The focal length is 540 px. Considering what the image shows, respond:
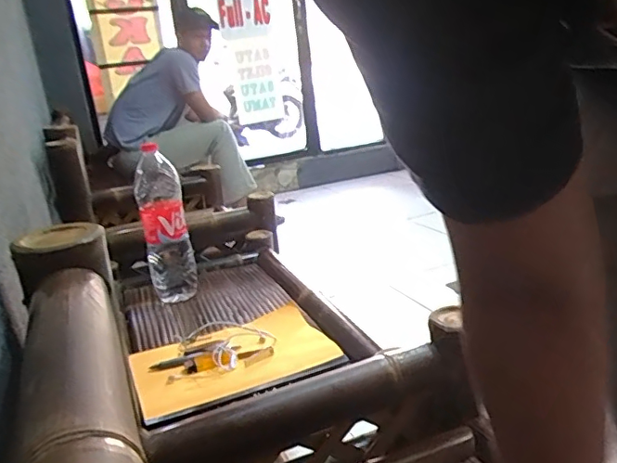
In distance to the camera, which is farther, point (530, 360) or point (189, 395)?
point (189, 395)

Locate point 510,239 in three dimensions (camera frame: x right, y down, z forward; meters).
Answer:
(0.118, 0.005, 0.315)

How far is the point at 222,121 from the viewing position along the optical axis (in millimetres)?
2718

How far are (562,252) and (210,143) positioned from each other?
2398mm

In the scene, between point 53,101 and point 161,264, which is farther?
point 53,101

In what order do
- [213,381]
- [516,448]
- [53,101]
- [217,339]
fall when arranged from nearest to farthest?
[516,448]
[213,381]
[217,339]
[53,101]

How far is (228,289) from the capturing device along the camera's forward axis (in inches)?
47.34

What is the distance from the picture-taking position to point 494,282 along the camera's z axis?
0.320m

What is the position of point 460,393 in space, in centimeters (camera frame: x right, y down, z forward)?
(19.9, 21.2, 70.9)

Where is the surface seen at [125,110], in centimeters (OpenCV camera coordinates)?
(-92.7, -61.2, 273.7)

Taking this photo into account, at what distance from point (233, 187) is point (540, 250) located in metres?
2.344

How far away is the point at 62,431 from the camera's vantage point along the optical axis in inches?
9.38

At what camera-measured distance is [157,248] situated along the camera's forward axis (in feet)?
3.444

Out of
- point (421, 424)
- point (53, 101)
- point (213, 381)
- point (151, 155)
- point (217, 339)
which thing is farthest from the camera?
point (53, 101)

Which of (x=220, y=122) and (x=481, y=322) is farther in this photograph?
(x=220, y=122)

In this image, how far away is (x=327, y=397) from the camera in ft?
2.089

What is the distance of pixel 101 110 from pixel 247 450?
250.8 centimetres

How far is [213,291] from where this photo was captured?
3.861 ft

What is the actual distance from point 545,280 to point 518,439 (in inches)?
3.72

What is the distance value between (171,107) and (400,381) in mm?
2378

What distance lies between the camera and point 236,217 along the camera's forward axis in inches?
53.99

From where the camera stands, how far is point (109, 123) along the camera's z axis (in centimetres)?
274.6

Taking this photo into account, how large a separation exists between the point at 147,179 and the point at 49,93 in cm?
180.9
